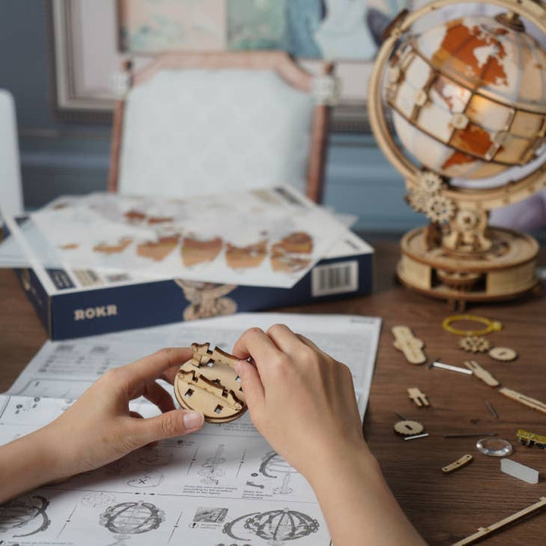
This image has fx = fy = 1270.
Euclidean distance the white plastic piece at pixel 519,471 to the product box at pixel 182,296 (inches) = 14
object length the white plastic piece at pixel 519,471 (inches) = 1
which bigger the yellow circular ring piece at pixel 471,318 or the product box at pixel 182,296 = product box
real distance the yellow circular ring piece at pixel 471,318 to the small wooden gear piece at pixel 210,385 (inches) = 12
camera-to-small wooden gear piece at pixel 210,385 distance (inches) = 35
